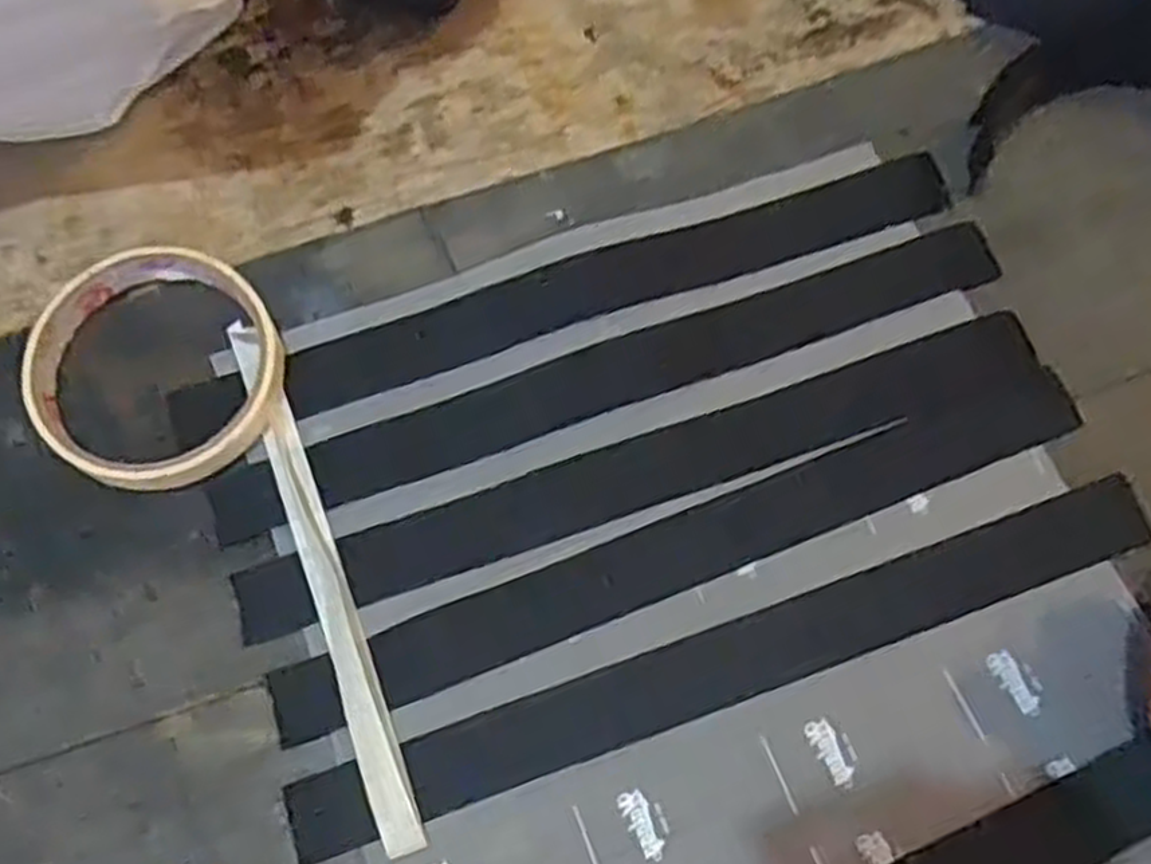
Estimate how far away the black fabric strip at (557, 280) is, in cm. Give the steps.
Edges: (168, 413), (931, 167)
True span ≈ 28.7 cm
Span in the image = sqrt((931 - 168)^2 + (413 - 167)^2) = 802 px
Focal length ≈ 1010 px
Depth = focal length * true span / span in the image = 1010 * 28.7 / 802 = 36.1 cm
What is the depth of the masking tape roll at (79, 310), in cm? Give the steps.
Edges: (21, 368), (286, 368)
True span ≈ 9.2 cm
Span in the image = 286 - 21 = 265 px
Depth = focal length * true span / span in the image = 1010 * 9.2 / 265 = 35.1 cm
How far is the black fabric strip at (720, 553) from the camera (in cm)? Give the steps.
Edges: (280, 712), (1065, 399)
True span ≈ 27.9 cm
Span in the image = sqrt((1065 - 280)^2 + (712 - 399)^2) = 845 px
Depth = focal length * true span / span in the image = 1010 * 27.9 / 845 = 33.3 cm
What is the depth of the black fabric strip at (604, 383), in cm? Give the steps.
Edges: (217, 516), (985, 246)
True span ≈ 28.8 cm
Span in the image = sqrt((985 - 217)^2 + (516 - 246)^2) = 814 px
Depth = focal length * true span / span in the image = 1010 * 28.8 / 814 = 35.7 cm
